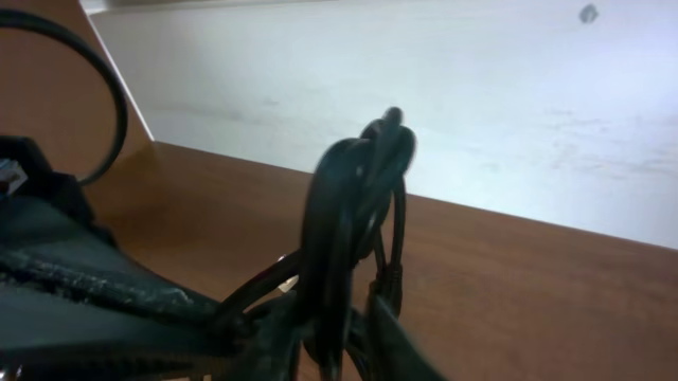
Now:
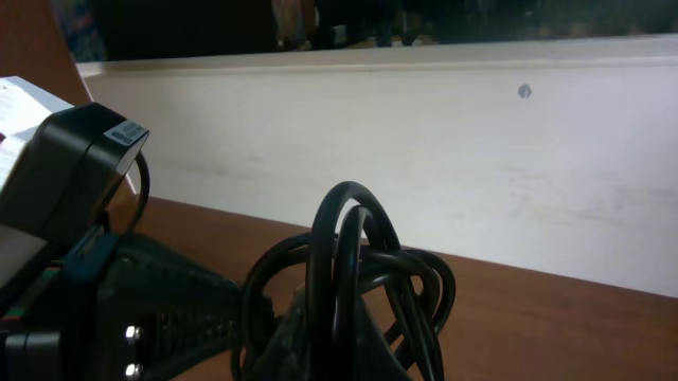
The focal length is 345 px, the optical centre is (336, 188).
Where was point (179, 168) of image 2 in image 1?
[193, 113]
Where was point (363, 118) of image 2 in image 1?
[389, 53]
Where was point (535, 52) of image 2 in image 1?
out of view
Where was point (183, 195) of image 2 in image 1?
[199, 141]
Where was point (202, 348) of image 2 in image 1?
moved
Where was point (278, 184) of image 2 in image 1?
[294, 130]
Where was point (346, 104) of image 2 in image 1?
[370, 37]
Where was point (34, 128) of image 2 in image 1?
out of view
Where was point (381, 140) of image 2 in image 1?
[408, 80]
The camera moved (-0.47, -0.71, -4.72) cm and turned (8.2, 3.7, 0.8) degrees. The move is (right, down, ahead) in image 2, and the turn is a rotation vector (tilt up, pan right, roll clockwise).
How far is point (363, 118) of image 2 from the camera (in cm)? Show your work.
In image 1: (389, 53)
Lens distortion: small
Without the rotation = (389, 53) rotated by (-8.2, -3.7, -0.8) degrees = (363, 108)
Parallax in y = 108 - 118 = -10 px
Pixels from centre = 108 - 188 = -80 px
Depth = (focal length * move down - pixels from centre * move ahead) / parallax = (345 * (-0.71) - (-80) * (-4.72)) / (-10) = (-244.95 - 377.6) / (-10) = -622.55 / (-10) = 62.3 cm
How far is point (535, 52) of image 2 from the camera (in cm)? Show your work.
In image 1: out of view, so can't triangulate
Estimated depth: about 48.7 cm
